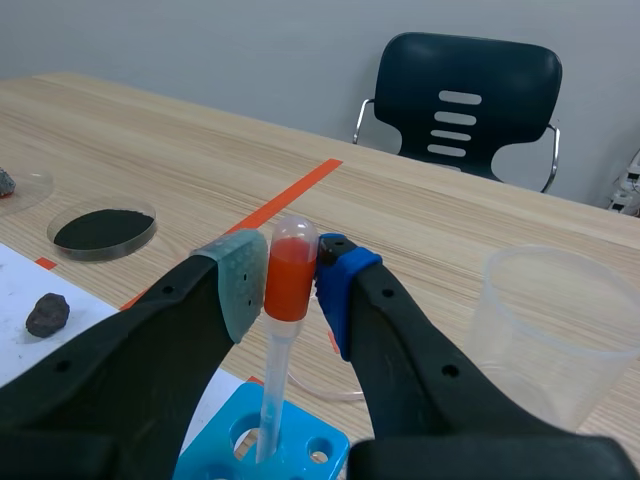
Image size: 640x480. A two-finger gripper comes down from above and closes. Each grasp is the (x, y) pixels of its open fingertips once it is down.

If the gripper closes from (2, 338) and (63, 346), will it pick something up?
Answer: No

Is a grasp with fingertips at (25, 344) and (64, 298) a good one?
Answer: Yes

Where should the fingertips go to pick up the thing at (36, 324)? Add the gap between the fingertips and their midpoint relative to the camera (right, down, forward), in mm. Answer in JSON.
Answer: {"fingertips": [[22, 317], [80, 324]], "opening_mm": 41, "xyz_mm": [-188, 57, 264]}

